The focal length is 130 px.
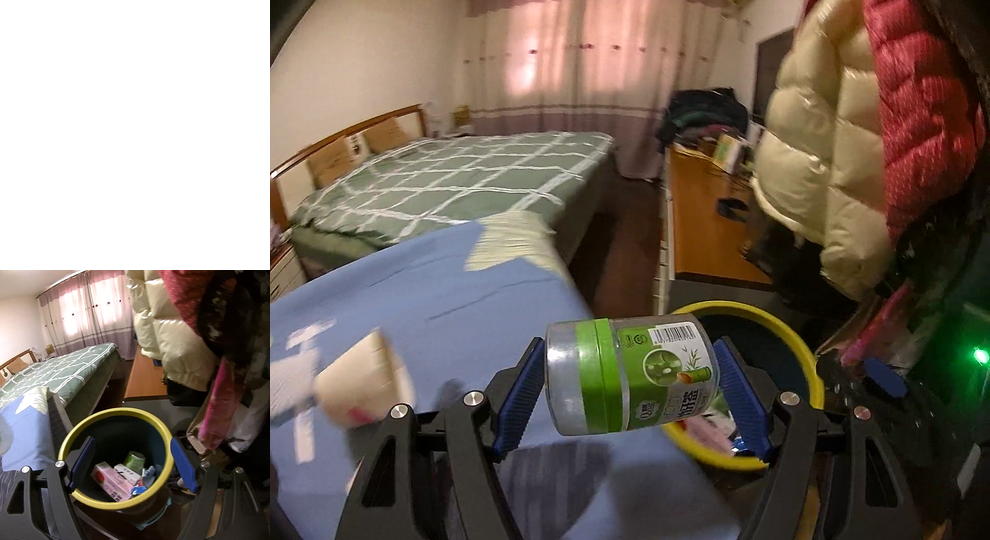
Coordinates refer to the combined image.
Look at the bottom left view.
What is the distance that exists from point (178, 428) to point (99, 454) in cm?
45.4

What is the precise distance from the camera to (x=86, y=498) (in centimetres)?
14.9

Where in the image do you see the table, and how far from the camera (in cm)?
(30, 436), 20.5 cm

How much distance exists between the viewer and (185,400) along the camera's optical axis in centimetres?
35.2

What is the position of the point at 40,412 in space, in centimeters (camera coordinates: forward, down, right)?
(27.6, 2.1, -25.6)

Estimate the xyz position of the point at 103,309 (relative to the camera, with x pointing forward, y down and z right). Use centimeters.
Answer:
(216.7, -209.5, -68.5)

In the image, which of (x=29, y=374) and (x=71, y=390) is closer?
(x=71, y=390)

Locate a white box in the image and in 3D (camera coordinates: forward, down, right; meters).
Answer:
(126, 474), at (0.291, 0.175, -0.020)

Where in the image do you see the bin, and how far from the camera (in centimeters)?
(113, 413), 31.3 centimeters

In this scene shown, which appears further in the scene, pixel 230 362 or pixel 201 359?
pixel 201 359

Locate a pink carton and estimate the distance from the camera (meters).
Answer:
(111, 482), 0.262 meters

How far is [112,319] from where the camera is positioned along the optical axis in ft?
7.57

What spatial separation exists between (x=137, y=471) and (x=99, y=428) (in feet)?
0.54

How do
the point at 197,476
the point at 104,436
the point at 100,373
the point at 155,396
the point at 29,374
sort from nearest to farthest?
the point at 197,476, the point at 104,436, the point at 155,396, the point at 100,373, the point at 29,374

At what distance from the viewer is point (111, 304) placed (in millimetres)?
2085

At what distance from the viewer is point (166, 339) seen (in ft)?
0.60

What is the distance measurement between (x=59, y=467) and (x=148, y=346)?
28.3cm

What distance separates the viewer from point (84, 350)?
1.85 m

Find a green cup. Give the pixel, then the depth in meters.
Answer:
(135, 460), 0.332 meters

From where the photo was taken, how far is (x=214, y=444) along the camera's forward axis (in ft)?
0.58

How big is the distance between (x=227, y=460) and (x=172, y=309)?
32.5 centimetres

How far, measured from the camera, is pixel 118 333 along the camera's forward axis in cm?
246.9
